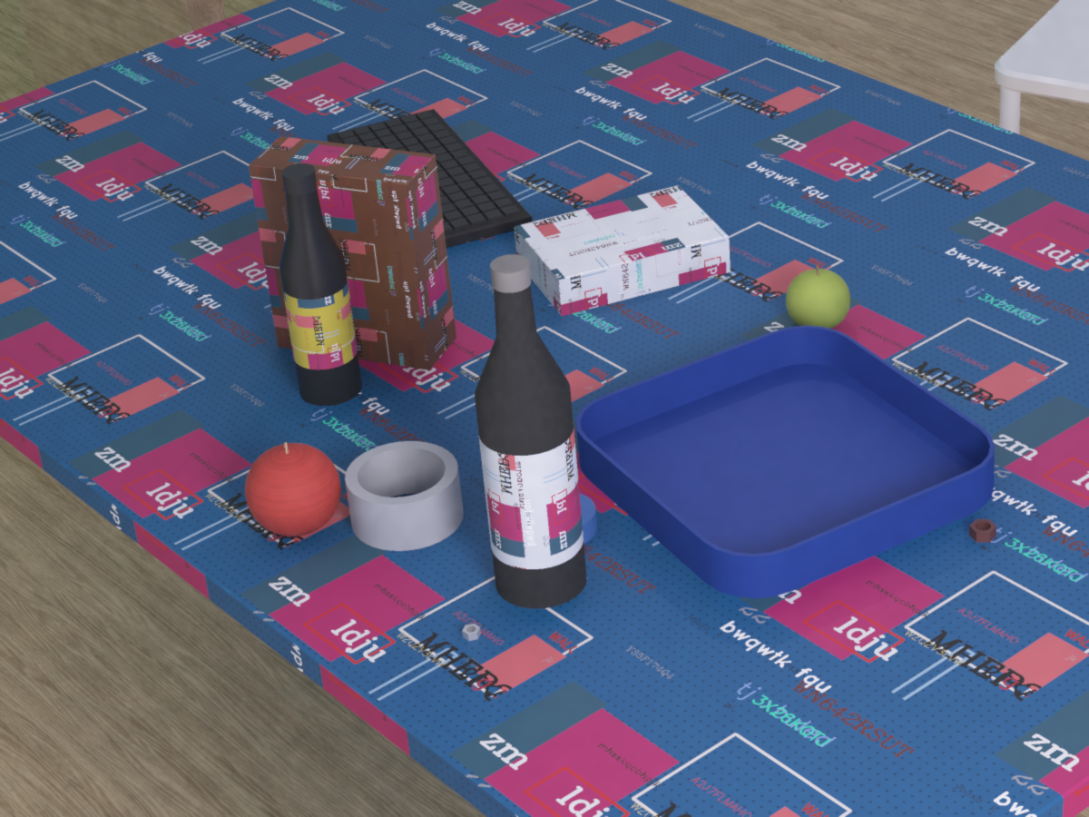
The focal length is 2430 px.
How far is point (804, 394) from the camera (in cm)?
222.6
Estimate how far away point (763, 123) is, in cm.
271.5
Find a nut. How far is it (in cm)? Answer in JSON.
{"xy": [983, 530], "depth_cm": 201.3}
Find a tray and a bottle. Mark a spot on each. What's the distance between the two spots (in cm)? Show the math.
Tray: at (784, 459), depth: about 213.8 cm
Bottle: at (317, 297), depth: about 221.9 cm
Gap in the image plane: about 44.3 cm
Depth gap = 221.9 - 213.8 = 8.1 cm
Total distance = sqrt(gap in the image plane^2 + depth gap^2) = sqrt(44.3^2 + 8.1^2) = 45.0 cm
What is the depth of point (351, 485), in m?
2.08
